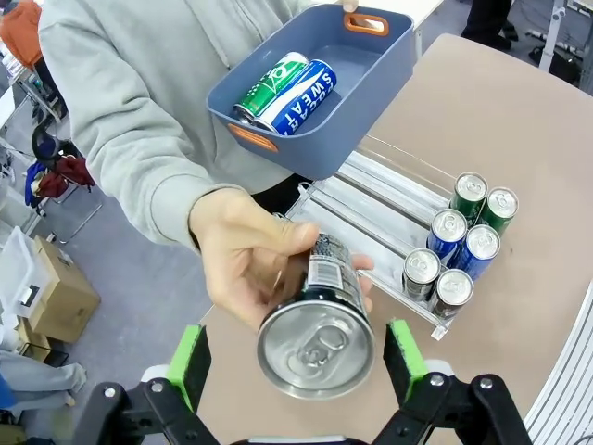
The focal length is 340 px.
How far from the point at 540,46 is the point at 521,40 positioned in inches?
6.67

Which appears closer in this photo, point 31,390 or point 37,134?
point 31,390

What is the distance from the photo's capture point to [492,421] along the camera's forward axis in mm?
75

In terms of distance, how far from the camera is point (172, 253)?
181.8 cm

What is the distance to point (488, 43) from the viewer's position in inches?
69.27

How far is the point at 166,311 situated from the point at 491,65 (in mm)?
1788

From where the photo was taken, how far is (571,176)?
54.3 centimetres

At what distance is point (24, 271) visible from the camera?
139.5 centimetres

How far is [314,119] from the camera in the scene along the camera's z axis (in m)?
0.456

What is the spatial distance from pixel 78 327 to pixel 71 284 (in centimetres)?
31.7

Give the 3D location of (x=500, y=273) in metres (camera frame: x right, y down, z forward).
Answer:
(0.364, 0.087, 0.517)

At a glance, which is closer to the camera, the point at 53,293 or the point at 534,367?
the point at 534,367

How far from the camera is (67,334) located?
1611 mm

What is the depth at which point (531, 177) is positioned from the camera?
1.872 ft

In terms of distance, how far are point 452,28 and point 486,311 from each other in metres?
2.489

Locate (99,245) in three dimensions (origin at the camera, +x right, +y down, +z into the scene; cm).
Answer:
(-135.7, 13.7, 200.7)
